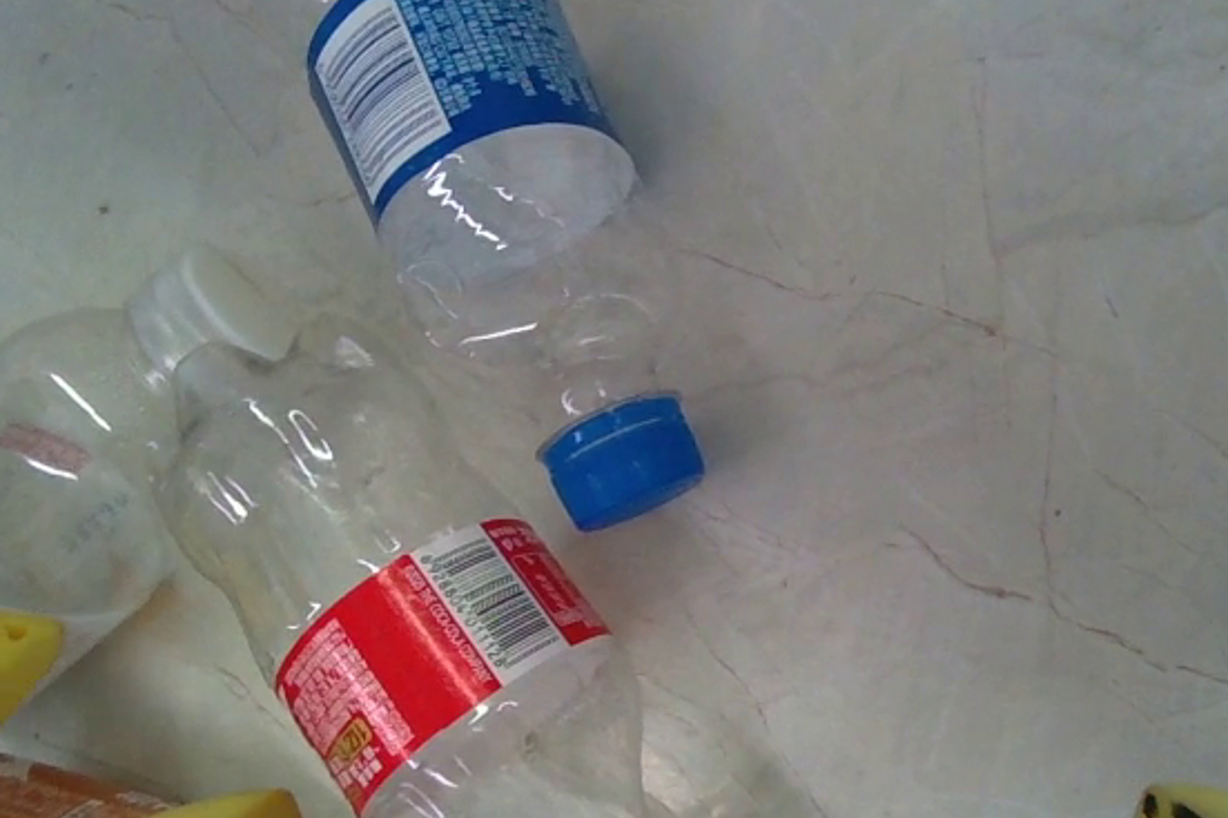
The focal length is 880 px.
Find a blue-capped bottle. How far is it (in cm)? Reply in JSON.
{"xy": [453, 90], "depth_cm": 16.2}
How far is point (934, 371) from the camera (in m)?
0.184
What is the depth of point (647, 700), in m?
0.203
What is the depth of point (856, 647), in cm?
18.7
